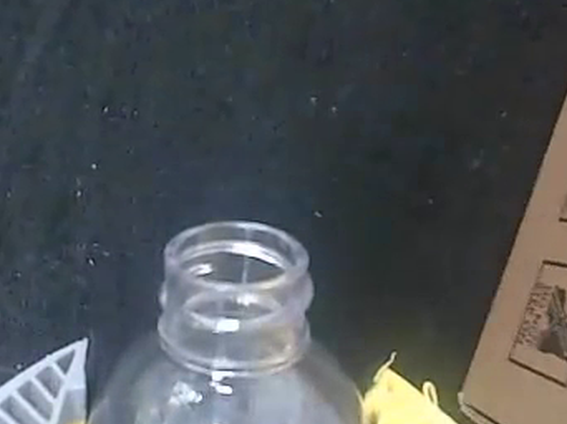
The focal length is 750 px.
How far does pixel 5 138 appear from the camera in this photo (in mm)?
159

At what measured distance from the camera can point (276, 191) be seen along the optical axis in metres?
0.17

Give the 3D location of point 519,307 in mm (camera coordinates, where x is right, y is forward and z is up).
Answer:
(49, 166, -20)

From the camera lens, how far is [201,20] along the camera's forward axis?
0.547ft

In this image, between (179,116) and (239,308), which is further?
(179,116)

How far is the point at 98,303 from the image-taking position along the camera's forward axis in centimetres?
16.5

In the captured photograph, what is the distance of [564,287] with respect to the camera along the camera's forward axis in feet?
0.50

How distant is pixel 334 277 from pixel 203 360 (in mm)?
71

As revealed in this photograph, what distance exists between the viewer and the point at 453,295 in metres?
0.18

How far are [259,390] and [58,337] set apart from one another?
7.3cm

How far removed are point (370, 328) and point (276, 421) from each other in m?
0.07

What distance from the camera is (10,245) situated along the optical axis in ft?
0.53

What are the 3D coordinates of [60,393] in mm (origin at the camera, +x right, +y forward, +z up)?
(-34, 112, -28)

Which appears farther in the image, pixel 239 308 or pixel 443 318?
pixel 443 318

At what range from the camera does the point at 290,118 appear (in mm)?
171

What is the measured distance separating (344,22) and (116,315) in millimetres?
82

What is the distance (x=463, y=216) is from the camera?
0.18m

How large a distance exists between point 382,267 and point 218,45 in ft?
0.20

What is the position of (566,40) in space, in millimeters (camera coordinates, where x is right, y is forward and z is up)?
(63, 183, 38)
